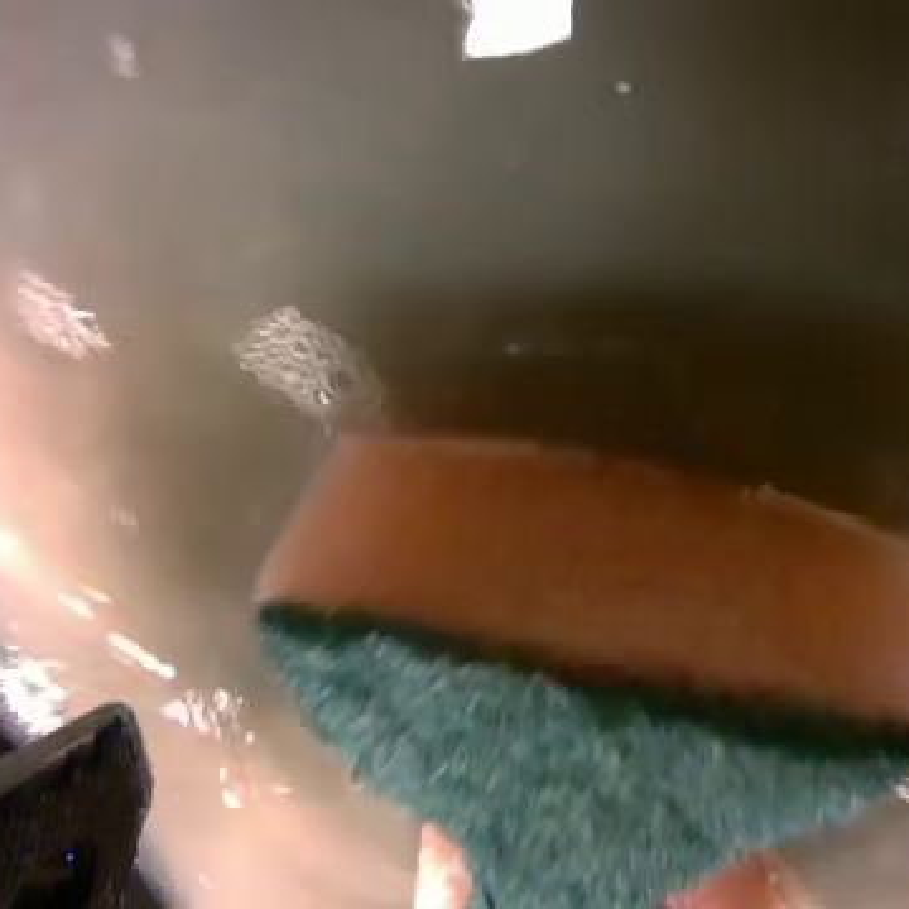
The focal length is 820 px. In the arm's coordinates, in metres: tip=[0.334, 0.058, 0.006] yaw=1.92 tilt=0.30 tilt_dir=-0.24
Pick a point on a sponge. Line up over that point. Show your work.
Sponge: pixel (604, 629)
Where the gripper would land: (543, 706)
Offset right in the image ≈ 0.007 m
Offset up in the image ≈ 0.034 m
Image right, in the arm's axes = (cos(yaw), sin(yaw)) = (cos(1.92), sin(1.92)) = (-0.342, 0.940)
Image up, in the arm's axes = (-sin(yaw), cos(yaw)) = (-0.940, -0.342)
Move = offset right × image right + offset up × image up = 0.007 × (-0.342, 0.940) + 0.034 × (-0.940, -0.342) = (-0.034, -0.005) m
Target = tip + move = (0.334, 0.058) + (-0.034, -0.005) = (0.300, 0.053) m
Length of the move = √((-0.034)² + (-0.005)²) = 0.034 m
Lined up before moving (within 0.02 m)? 0.034 ≥ 0.02, so no
